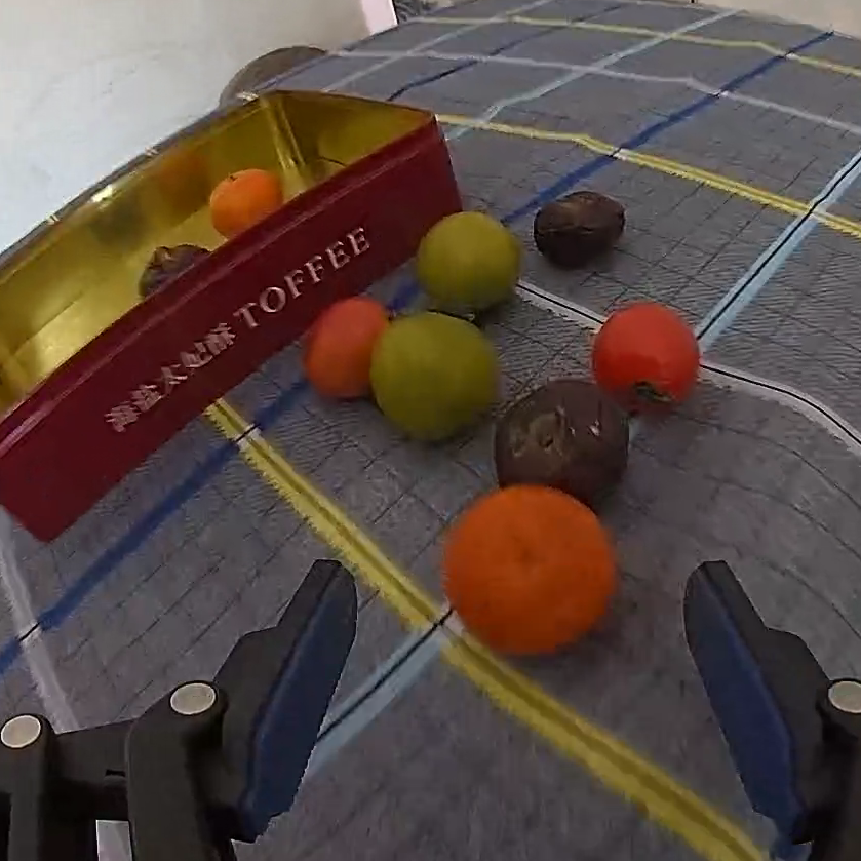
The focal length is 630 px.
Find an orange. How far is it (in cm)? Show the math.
Position in the image: (531, 571)
Endpoints: (467, 507), (589, 629)
Size in pixels = √((589 − 467)² + (629 − 507)²) = 173 px
True size ≈ 3.7 cm
Depth = focal length × true size / size in pixels = 630 × 3.7 / 173 = 13.5 cm
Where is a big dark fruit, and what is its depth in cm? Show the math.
Position in the image: (576, 228)
Endpoints: (538, 247), (623, 208)
Size in pixels = √((623 − 538)² + (247 − 208)²) = 94 px
True size ≈ 3.5 cm
Depth = focal length × true size / size in pixels = 630 × 3.5 / 94 = 23.5 cm
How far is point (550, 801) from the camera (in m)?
0.115
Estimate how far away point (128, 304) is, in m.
0.292
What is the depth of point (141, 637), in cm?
15.6
